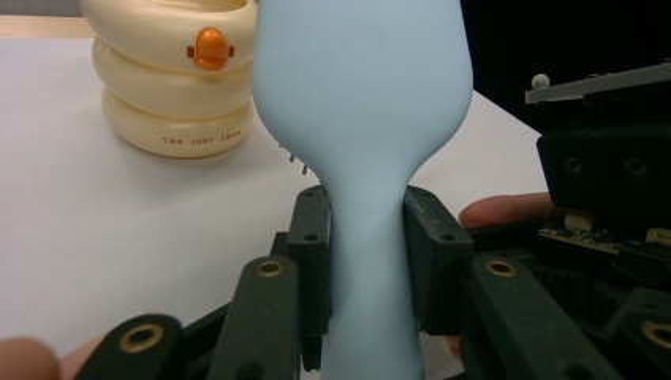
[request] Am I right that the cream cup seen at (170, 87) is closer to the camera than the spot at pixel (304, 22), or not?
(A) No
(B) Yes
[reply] (A)
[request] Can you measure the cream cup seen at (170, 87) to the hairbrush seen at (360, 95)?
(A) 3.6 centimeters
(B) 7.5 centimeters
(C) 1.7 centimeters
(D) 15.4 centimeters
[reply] (D)
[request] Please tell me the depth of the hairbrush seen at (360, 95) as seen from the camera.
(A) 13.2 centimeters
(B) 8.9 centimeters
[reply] (B)
